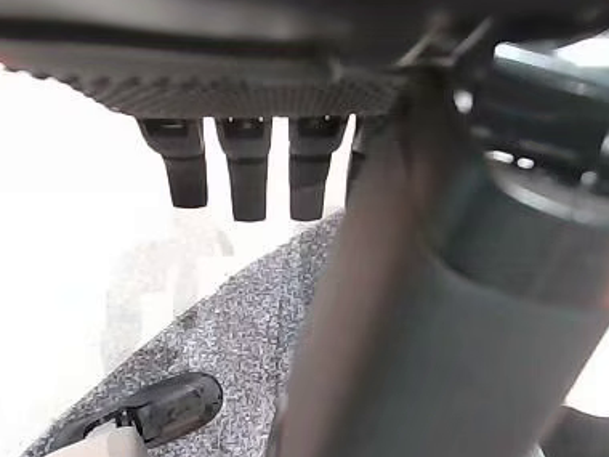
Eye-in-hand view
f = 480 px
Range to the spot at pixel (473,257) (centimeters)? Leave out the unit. 5.9
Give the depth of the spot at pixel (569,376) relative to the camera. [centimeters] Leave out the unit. 6.8
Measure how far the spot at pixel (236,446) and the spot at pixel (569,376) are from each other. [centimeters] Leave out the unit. 63.0
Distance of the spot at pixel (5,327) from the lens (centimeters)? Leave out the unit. 60.0
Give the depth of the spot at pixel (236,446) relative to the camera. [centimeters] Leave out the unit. 62.4
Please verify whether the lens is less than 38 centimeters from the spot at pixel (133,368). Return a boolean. false
